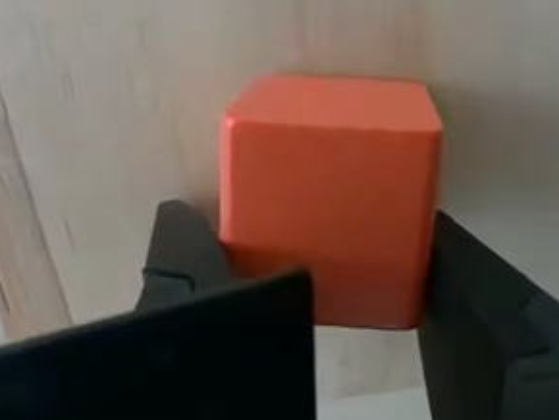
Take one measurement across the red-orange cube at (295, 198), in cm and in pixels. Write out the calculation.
Physical size ≈ 2.9 cm
Edges: (222, 194), (433, 207)
Apparent size = √((433 − 222)² + (207 − 194)²) = 211 px
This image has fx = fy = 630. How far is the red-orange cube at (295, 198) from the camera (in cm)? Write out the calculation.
Depth = focal length × physical size / apparent size = 630 × 2.9 / 211 = 8.7 cm
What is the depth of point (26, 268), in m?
0.115
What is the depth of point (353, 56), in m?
0.107
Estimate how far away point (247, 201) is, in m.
0.085
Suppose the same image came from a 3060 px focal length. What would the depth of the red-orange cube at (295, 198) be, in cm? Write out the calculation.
Depth = focal length × physical size / apparent size = 3060 × 2.9 / 211 = 42.1 cm
